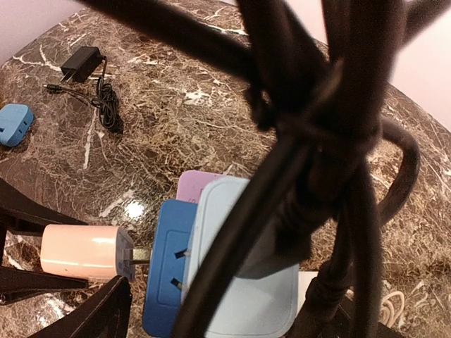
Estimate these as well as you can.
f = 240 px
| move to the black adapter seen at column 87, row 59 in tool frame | 17.3 centimeters left, 10.5 centimeters up, 23.5 centimeters forward. |
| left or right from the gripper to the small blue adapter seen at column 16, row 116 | Left. |
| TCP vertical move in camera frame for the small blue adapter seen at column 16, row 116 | Up. |
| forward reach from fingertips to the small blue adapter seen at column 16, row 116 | 16.7 centimeters. |
